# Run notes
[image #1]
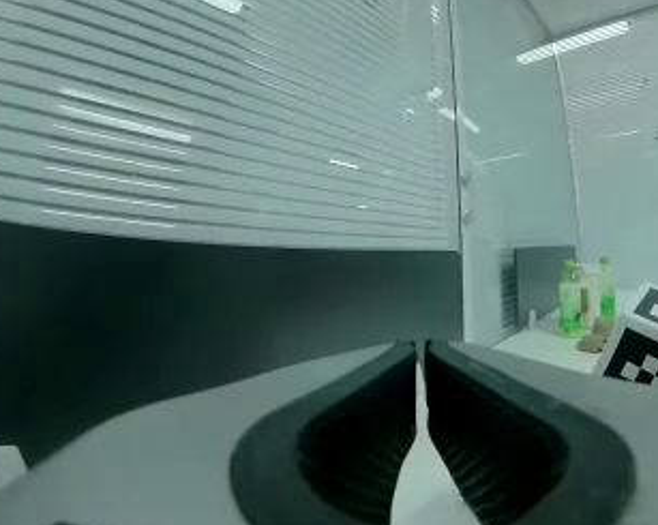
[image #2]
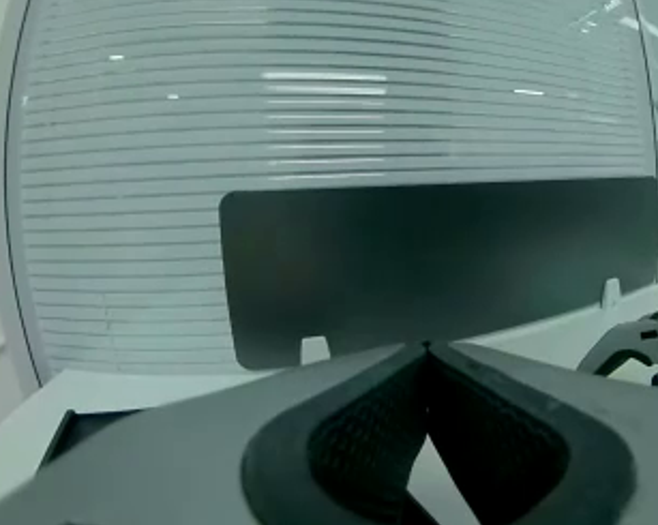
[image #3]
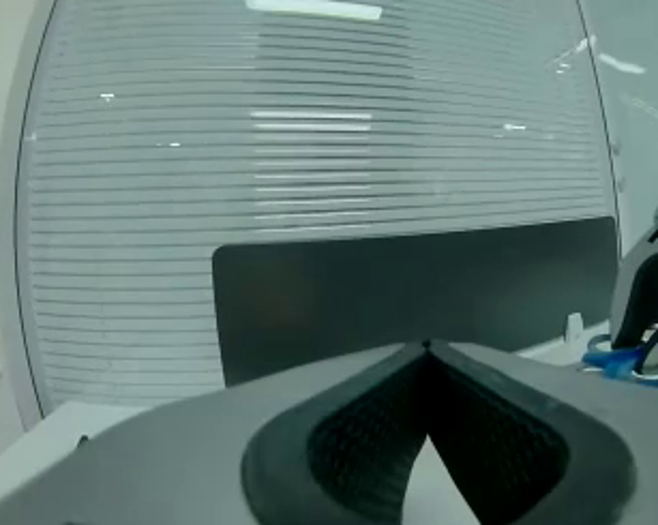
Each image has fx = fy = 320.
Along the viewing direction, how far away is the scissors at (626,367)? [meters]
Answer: The camera is 0.171 m from the scissors at (626,367).
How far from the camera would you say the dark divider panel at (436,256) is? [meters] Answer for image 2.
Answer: I'd estimate 0.435 m.
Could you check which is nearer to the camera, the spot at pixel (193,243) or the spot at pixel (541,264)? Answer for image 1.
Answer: The spot at pixel (193,243), by the look of it.
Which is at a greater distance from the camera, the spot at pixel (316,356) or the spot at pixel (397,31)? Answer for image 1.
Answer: The spot at pixel (397,31), I'd say.
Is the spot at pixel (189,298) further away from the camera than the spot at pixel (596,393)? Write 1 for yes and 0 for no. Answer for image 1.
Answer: 1
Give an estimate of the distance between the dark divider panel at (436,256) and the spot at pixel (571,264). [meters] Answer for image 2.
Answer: Close to 0.258 m.
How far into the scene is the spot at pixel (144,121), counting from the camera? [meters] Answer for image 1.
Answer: Around 0.329 m.
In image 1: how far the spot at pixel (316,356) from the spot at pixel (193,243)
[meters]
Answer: About 0.207 m, straight-line.
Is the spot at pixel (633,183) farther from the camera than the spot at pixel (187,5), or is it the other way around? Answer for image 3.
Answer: The spot at pixel (633,183) is more distant.
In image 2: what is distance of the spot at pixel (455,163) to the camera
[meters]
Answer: Close to 0.438 m.
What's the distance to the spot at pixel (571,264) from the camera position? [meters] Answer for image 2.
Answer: Close to 0.453 m.
